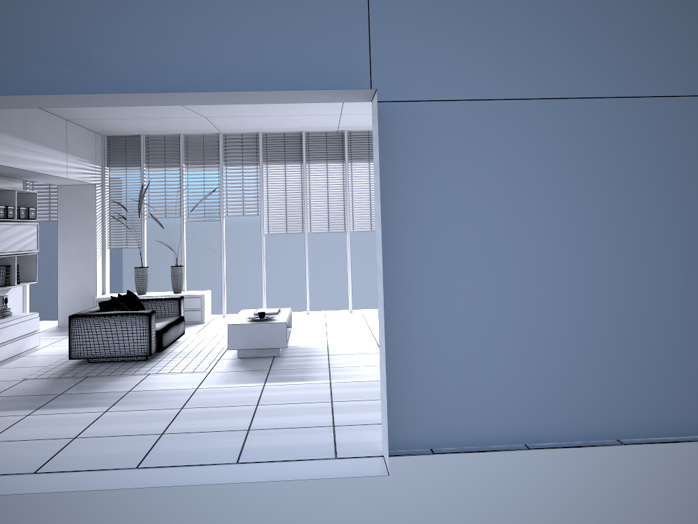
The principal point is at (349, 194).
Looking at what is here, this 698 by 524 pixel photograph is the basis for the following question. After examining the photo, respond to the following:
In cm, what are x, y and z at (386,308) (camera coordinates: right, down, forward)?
(24, 72, 383)

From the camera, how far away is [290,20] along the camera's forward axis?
3907mm

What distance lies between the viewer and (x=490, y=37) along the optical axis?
3.97m

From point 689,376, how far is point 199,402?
3655mm

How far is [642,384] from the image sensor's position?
3891 millimetres

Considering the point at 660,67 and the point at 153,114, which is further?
the point at 153,114

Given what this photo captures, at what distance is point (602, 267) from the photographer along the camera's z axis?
3.92 m

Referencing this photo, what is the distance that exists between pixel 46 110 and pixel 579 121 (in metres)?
6.73

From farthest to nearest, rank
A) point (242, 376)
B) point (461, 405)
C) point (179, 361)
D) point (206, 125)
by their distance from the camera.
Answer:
point (206, 125), point (179, 361), point (242, 376), point (461, 405)

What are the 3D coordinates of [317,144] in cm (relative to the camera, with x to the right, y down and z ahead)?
(-54, -85, 1020)

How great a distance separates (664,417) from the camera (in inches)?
153

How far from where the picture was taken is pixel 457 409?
3.82 m

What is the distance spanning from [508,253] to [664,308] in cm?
108

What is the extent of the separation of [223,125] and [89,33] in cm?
556

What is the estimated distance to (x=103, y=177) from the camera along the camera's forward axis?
9.89 metres

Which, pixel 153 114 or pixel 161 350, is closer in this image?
pixel 161 350

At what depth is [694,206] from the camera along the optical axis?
13.0 feet

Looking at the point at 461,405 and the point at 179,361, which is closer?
the point at 461,405

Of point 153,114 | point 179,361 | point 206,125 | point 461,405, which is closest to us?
point 461,405

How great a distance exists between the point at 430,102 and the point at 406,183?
1.82 ft

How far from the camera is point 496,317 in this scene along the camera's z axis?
12.7 ft

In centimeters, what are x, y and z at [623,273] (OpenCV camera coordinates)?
(179, 51, 392)

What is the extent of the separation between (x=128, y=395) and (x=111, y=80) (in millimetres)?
2903
